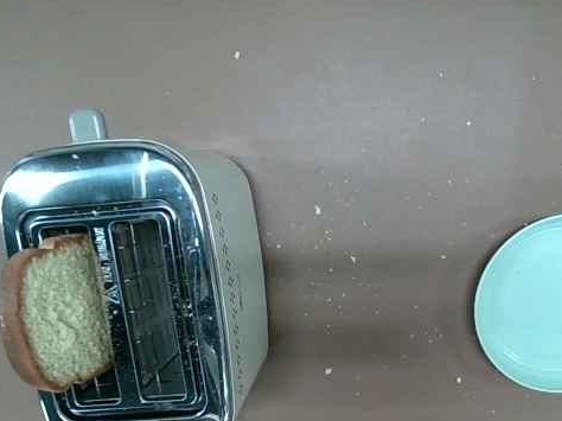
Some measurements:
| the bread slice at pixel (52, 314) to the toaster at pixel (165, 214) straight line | 0.10 metres |
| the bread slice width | 0.07 metres |
